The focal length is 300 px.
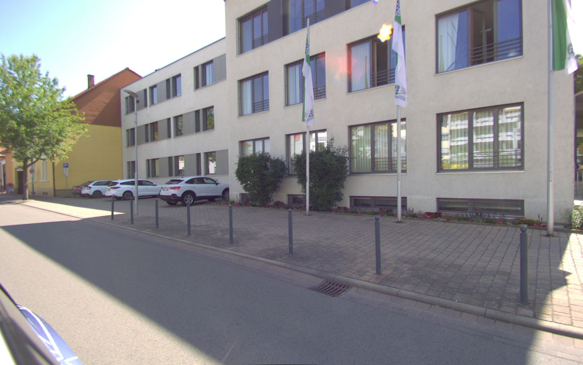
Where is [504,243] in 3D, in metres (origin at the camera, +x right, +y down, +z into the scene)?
(4.48, 1.24, 6.23)

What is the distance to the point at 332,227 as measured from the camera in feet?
28.2

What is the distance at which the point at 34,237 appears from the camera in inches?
331

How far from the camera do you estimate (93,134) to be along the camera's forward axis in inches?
1198

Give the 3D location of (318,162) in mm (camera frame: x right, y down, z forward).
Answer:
(1166, -662, 11090)

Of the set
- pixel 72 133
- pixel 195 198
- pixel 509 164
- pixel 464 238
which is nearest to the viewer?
pixel 464 238

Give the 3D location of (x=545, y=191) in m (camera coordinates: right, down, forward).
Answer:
(7.21, 0.27, 8.45)

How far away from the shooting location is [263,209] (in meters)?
13.4

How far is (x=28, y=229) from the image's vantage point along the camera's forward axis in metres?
9.81

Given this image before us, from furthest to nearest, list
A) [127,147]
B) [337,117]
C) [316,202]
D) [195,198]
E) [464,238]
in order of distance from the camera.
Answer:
1. [127,147]
2. [195,198]
3. [337,117]
4. [316,202]
5. [464,238]

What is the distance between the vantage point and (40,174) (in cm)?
3110

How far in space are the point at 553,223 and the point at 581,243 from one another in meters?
2.20

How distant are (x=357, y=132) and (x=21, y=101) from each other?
1137 inches

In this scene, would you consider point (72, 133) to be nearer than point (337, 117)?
No

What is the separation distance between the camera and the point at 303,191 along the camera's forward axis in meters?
11.7

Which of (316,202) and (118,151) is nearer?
(316,202)

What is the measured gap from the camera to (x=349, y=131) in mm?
12376

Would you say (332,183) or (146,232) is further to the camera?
(332,183)

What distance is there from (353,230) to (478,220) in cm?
352

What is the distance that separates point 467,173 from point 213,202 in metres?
13.8

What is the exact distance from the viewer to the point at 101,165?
30925mm

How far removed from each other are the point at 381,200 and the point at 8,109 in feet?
96.5

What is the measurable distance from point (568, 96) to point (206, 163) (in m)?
20.5
